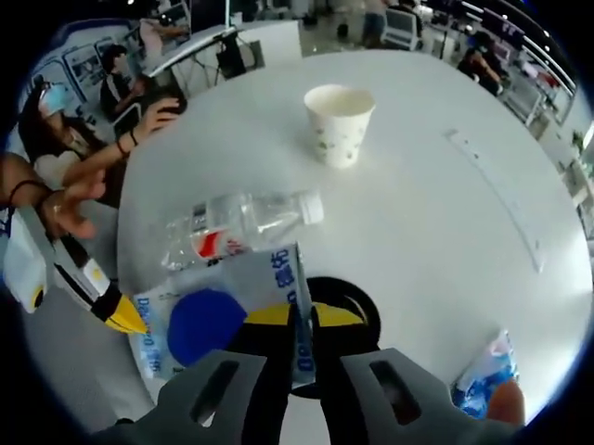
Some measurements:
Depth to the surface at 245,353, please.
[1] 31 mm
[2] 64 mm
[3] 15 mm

2

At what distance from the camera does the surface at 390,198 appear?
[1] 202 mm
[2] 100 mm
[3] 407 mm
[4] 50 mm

1

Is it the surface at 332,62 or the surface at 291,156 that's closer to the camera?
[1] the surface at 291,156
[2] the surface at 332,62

1

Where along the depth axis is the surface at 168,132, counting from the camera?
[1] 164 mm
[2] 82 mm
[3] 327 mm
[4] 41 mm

3

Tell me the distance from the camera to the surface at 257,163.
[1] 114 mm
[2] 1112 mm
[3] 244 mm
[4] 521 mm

3

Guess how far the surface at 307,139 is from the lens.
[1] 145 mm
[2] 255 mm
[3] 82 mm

2

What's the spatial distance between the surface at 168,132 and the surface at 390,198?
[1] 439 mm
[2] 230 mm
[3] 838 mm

1

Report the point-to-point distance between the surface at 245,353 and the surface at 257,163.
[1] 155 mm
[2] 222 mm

2

